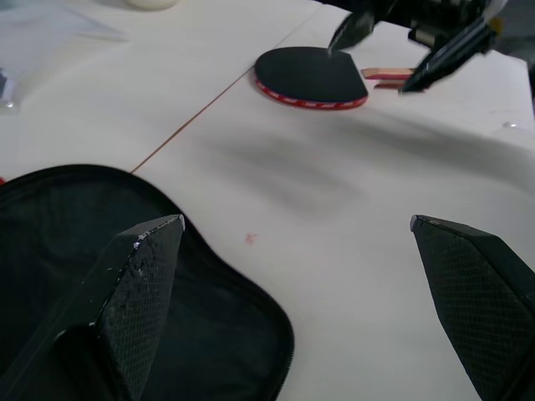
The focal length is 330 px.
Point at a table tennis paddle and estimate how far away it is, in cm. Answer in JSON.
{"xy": [281, 78], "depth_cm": 42.6}
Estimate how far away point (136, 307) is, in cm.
6.7
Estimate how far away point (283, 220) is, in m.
0.283
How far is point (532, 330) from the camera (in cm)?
5.5
